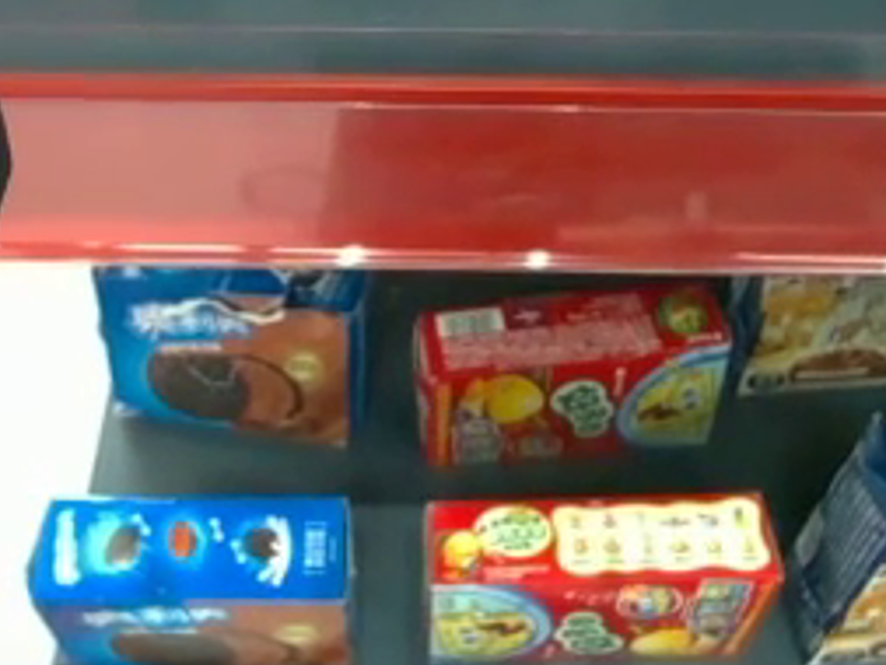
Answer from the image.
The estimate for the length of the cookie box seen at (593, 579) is 15 centimetres.
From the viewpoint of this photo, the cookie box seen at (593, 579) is 48 centimetres away.
